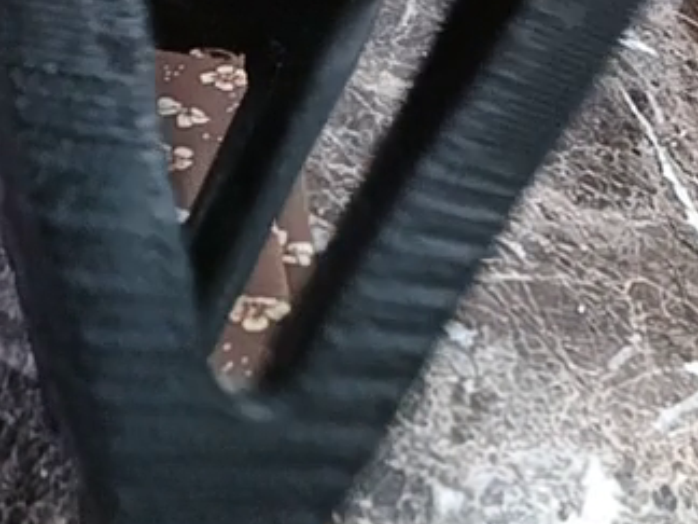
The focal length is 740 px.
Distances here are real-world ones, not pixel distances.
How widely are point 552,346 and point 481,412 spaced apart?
0.082ft

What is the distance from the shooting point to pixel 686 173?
8.01 inches

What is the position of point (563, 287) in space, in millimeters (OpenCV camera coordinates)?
(48, 5, 162)

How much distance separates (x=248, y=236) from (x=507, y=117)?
0.183ft

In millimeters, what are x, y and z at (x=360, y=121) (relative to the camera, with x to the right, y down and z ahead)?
(3, -36, 187)

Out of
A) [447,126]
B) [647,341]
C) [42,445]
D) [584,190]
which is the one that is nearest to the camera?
[447,126]

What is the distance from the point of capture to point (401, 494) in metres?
0.122

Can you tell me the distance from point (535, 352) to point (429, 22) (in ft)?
0.411

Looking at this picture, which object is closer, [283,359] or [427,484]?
[283,359]

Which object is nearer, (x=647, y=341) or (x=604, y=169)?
(x=647, y=341)

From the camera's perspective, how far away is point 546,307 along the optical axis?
0.516ft

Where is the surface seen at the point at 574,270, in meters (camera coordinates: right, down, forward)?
(0.052, 0.001, 0.167)

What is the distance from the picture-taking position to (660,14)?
27.9cm

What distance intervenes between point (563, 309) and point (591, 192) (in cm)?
4.4

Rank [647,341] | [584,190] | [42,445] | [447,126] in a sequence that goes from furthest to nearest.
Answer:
1. [584,190]
2. [647,341]
3. [42,445]
4. [447,126]

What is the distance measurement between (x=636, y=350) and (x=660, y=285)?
0.023 meters

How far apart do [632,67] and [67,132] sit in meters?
0.239

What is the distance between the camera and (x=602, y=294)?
0.536ft

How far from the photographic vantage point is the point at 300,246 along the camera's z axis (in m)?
0.143

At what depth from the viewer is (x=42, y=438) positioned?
0.379 ft

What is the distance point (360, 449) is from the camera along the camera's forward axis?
5.2 cm

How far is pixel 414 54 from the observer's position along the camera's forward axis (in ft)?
0.702

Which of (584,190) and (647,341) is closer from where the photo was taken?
(647,341)
